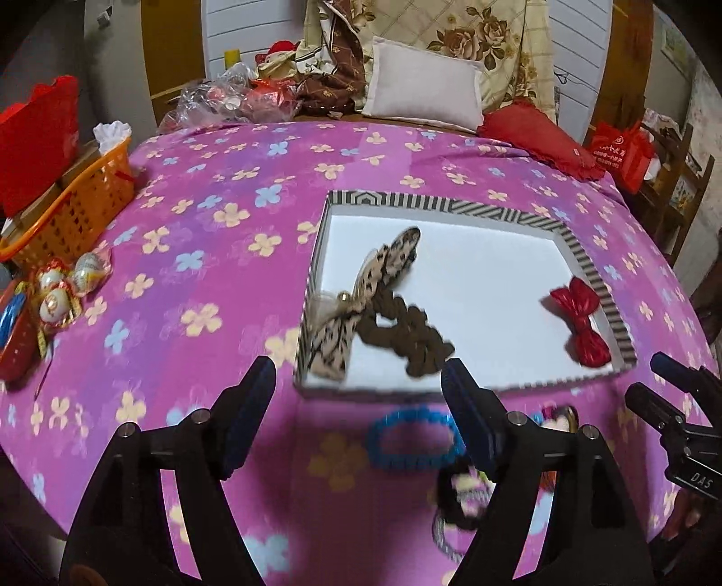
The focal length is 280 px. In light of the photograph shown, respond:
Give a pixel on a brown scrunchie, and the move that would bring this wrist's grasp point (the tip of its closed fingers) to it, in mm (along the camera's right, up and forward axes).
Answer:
(420, 338), offset (48, 2, 76)

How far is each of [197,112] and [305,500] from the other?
896mm

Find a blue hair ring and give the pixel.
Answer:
(413,440)

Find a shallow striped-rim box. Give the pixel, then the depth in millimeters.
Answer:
(451, 208), 315 millimeters

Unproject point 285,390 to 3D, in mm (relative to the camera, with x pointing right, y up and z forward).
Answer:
(-55, -72, 198)

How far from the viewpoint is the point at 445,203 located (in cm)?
31.1

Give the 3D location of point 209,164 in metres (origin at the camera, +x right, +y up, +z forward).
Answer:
(-0.290, 0.256, 0.444)

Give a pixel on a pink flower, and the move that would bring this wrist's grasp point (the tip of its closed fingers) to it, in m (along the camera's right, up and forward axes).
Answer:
[469, 496], offset (0.078, -0.105, 0.014)

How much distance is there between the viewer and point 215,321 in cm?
23.2

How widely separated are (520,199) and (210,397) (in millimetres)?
525

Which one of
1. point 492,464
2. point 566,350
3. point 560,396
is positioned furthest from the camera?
point 566,350

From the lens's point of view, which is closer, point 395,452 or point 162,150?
point 395,452

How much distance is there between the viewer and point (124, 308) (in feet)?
0.760

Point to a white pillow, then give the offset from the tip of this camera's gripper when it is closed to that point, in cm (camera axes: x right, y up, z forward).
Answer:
[424, 88], offset (22.1, 71.5, 57.9)

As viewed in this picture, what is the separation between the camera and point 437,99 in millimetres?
714

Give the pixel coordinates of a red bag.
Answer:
(623,153)

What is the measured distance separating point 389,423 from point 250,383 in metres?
0.127

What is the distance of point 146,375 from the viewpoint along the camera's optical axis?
0.190 m

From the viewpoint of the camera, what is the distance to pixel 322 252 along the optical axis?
0.266m

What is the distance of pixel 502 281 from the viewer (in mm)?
275

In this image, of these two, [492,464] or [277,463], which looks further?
[277,463]

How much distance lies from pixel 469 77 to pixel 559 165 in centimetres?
49.9

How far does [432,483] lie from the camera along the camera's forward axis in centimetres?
15.6
